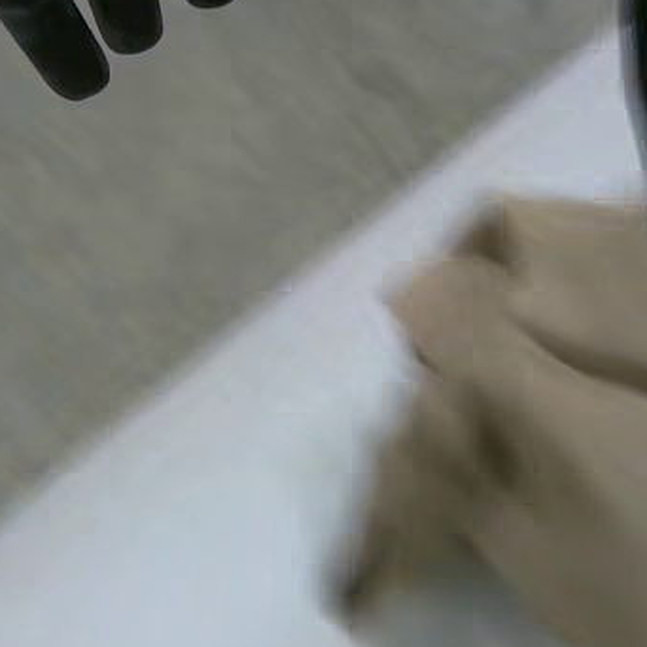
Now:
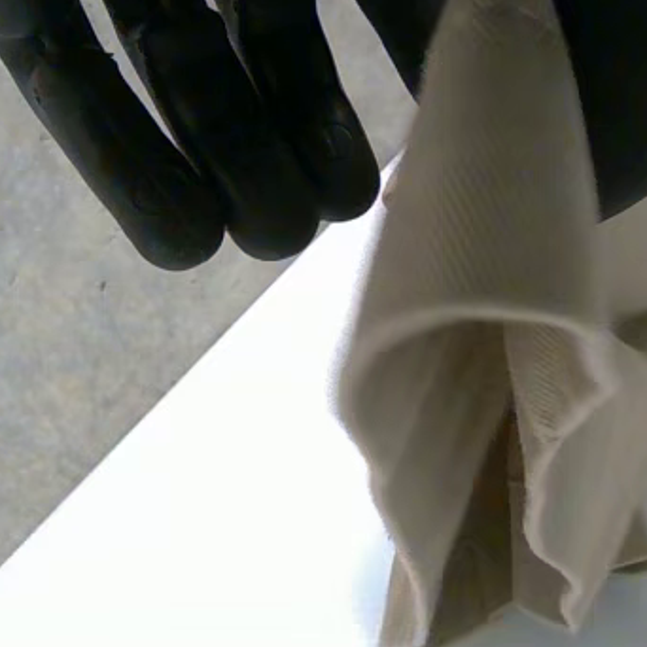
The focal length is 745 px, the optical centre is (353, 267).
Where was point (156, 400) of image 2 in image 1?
[215, 341]
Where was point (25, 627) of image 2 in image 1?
[96, 512]
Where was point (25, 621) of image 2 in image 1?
[96, 507]
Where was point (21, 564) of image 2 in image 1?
[92, 460]
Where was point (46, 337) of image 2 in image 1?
[131, 278]
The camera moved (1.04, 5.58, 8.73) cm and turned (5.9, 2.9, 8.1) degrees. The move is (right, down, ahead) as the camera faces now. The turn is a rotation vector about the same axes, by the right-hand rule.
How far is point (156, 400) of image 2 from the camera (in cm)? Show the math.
Same point in image 1: (215, 341)
Lens distortion: small
With the camera's turn undone = (215, 341) rotated by (-5.9, -2.9, -8.1) degrees = (191, 443)
Parallax in y = 443 − 400 = 43 px
Pixels from centre = 443 − 267 = 176 px
Depth = (focal length × move down − pixels from centre × move ahead) ÷ parallax = (745 × 5.58 − 176 × 8.73) ÷ 43 = (4157.1 − 1536.48) ÷ 43 = 2620.62 ÷ 43 = 60.9 cm
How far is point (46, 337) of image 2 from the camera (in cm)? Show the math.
Same point in image 1: (131, 278)
Lens distortion: small
With the camera's turn undone = (131, 278) rotated by (-5.9, -2.9, -8.1) degrees = (97, 391)
Parallax in y = 391 − 337 = 54 px
Pixels from centre = 391 − 267 = 124 px
Depth = (focal length × move down − pixels from centre × move ahead) ÷ parallax = (745 × 5.58 − 124 × 8.73) ÷ 54 = (4157.1 − 1082.52) ÷ 54 = 3074.58 ÷ 54 = 56.9 cm
